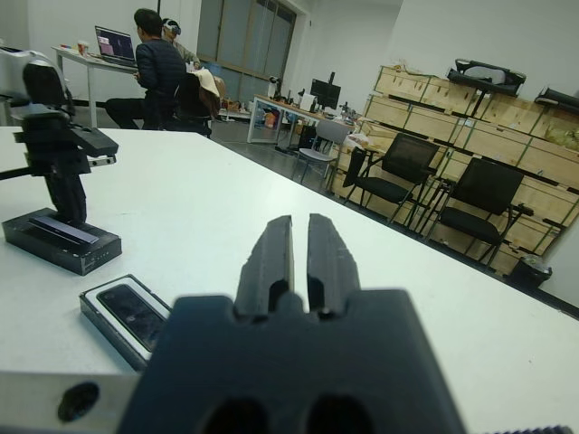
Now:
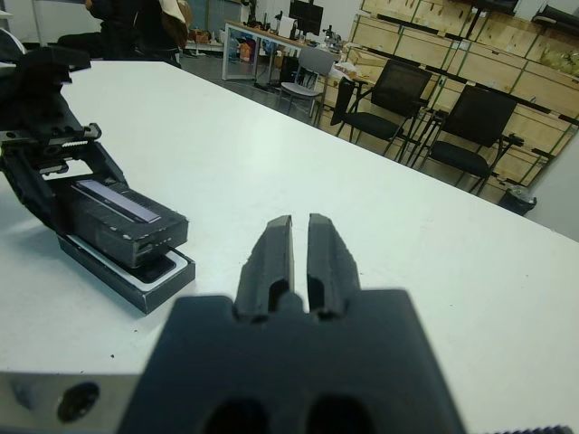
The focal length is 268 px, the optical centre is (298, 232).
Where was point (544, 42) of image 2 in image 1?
[547, 120]
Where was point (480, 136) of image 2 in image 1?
[490, 205]
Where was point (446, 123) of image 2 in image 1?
[455, 191]
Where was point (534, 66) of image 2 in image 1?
[538, 142]
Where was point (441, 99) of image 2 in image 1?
[448, 169]
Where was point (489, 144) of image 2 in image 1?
[499, 212]
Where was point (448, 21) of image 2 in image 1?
[454, 101]
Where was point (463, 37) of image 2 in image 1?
[469, 115]
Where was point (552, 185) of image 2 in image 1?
[566, 256]
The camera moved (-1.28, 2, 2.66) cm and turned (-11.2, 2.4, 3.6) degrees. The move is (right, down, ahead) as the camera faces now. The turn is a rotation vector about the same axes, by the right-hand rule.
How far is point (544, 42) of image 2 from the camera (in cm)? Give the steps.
Same point in image 1: (547, 120)
Lens distortion: too large to triangulate
Estimated depth ~ 205.7 cm
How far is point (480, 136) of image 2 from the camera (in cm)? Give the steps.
Same point in image 1: (490, 205)
Lens distortion: small
Corrected for the turn = (490, 205) rotated by (11.2, -2.4, -3.6) degrees = (478, 140)
Disparity in y = 140 - 136 = 4 px, too small to triangulate
Estimated depth ~ 217.6 cm
